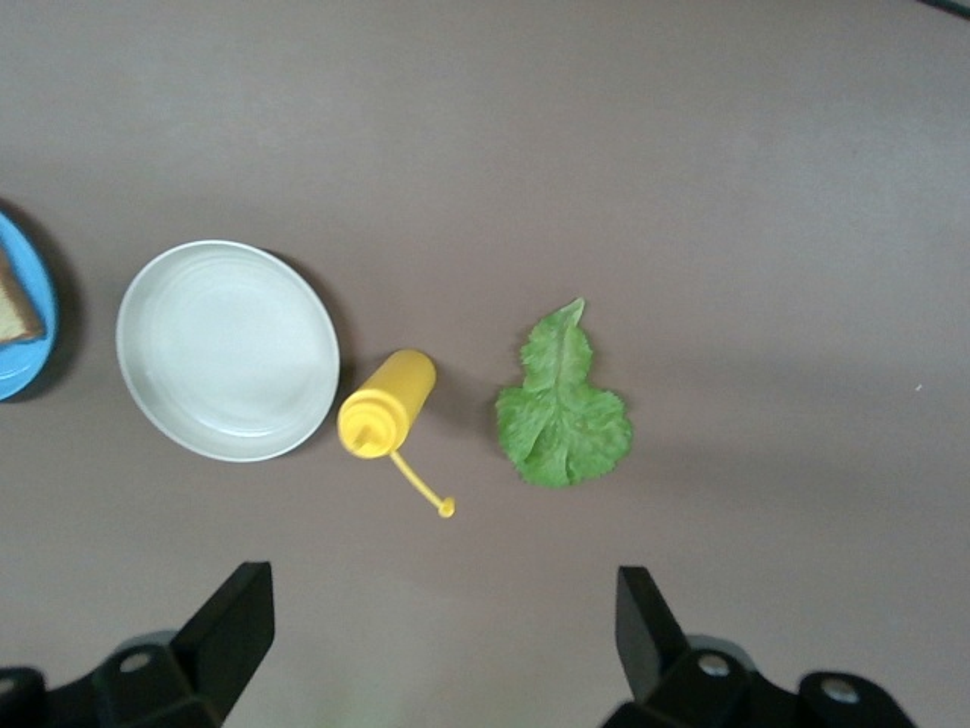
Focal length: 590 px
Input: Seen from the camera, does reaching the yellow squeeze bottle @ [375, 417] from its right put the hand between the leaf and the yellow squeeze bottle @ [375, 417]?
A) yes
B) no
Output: A) yes
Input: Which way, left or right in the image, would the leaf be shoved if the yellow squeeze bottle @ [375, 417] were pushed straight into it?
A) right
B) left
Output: A) right
